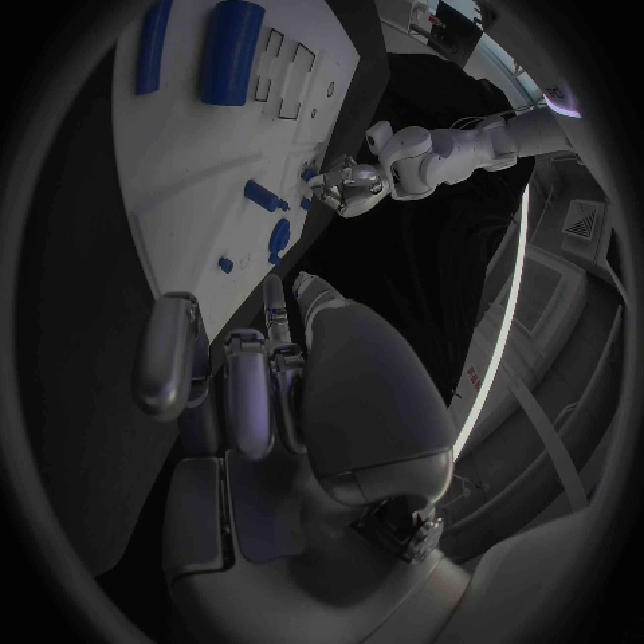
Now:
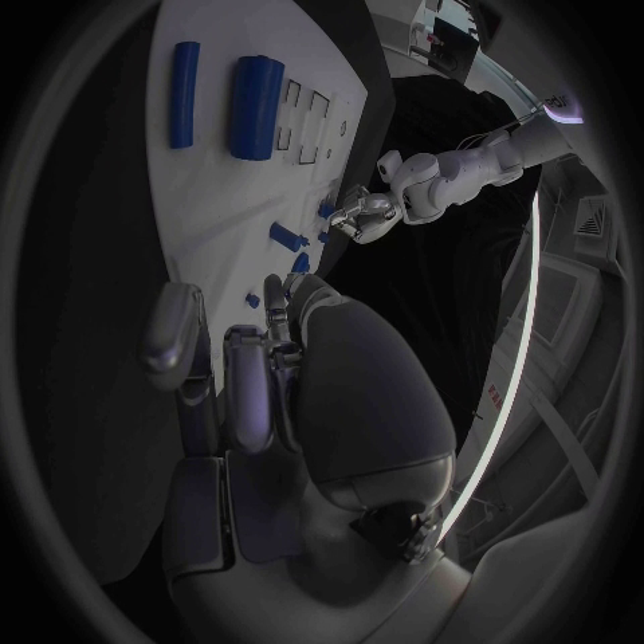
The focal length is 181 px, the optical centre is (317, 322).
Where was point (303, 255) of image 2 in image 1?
[284, 221]
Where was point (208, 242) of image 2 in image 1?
[174, 196]
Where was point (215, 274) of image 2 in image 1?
[182, 233]
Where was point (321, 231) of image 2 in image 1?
[303, 197]
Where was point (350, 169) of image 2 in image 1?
[337, 136]
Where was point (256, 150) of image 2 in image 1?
[229, 95]
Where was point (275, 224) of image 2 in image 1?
[251, 182]
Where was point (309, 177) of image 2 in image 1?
[291, 137]
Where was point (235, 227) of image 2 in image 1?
[205, 181]
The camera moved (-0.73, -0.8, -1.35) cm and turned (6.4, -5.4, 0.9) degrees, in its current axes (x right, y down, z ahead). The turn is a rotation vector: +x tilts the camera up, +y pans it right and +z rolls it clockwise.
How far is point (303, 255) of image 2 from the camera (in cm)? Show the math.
Same point in image 1: (284, 221)
Lens distortion: too large to triangulate
Depth ~ 34.5 cm
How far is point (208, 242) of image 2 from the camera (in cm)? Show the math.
Same point in image 1: (174, 196)
Lens distortion: too large to triangulate
Depth ~ 12.4 cm
